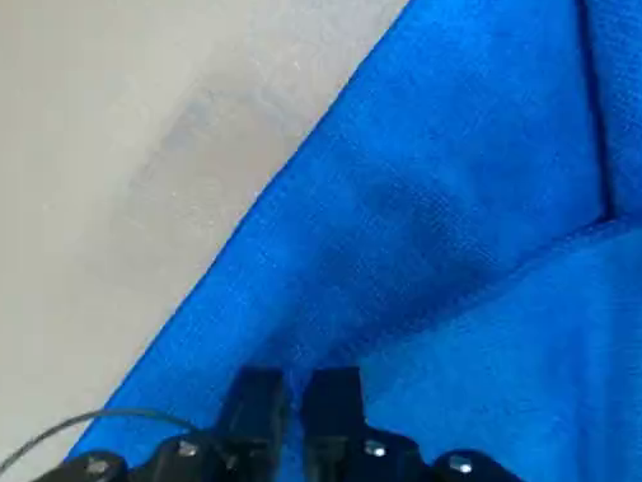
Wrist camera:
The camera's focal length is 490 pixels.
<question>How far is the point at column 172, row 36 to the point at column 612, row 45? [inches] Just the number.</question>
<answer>5.4</answer>
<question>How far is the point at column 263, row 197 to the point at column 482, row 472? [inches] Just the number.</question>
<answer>4.0</answer>
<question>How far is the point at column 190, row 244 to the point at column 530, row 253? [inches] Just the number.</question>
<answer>4.5</answer>
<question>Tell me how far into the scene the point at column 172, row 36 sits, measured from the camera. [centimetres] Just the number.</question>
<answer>15.4</answer>
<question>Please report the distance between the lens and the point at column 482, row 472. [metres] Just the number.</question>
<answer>0.096</answer>
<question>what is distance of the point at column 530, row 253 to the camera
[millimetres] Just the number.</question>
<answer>166</answer>
